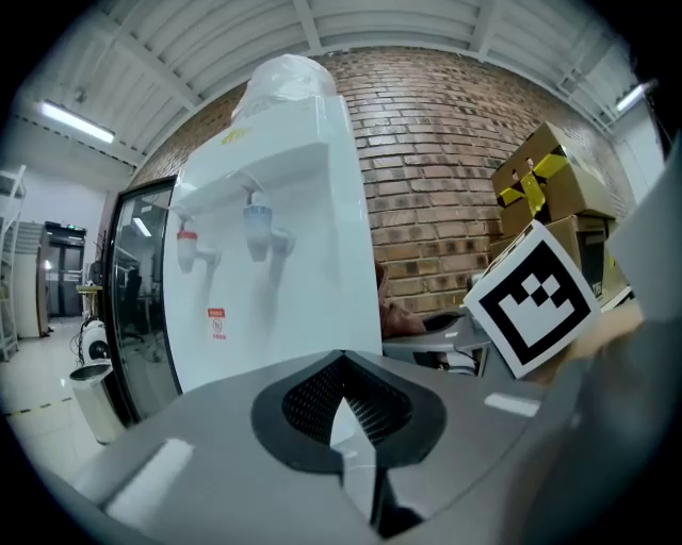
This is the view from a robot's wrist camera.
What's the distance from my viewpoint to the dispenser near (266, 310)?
166 millimeters

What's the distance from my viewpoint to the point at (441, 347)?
106 millimeters

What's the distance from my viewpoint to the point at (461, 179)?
489 millimeters

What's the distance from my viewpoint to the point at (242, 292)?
173 millimeters

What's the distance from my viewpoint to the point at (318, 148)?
136 millimeters

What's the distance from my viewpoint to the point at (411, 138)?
525 millimeters

